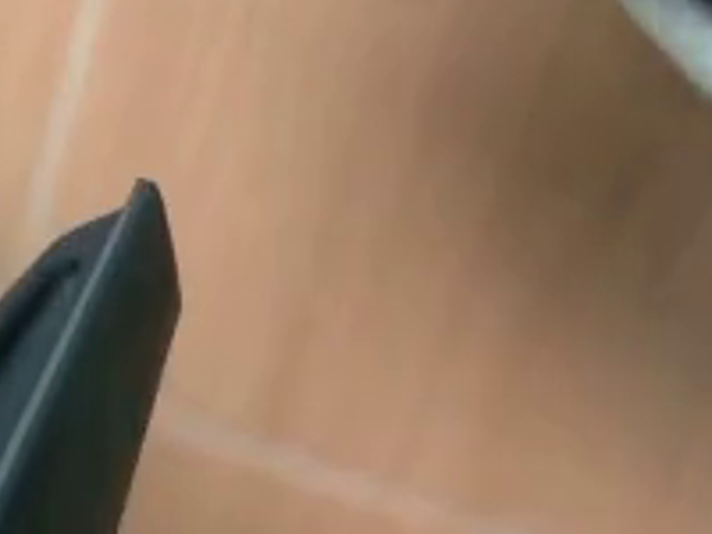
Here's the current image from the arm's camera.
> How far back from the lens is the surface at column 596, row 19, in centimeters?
Estimated at 55.6 cm.
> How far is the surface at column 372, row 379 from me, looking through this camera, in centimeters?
62.0 cm or so.
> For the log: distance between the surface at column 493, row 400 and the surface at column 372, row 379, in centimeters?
Close to 6.6 cm.
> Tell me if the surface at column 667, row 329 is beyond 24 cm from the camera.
yes
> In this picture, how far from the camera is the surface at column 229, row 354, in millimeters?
About 629 mm from the camera.
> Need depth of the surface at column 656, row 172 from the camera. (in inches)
Somewhere near 22.3 in.
